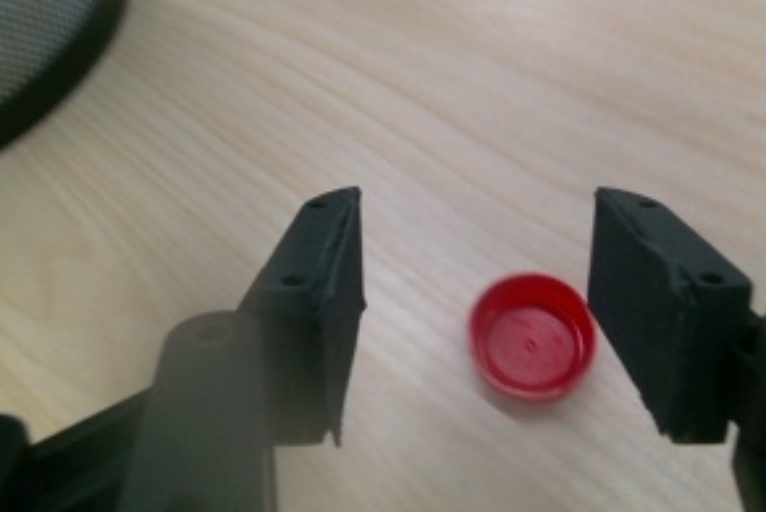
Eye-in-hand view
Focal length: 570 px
The width of the red cap is 3.2 cm.
Seen from the camera, the red cap lies at a depth of 15.2 cm.
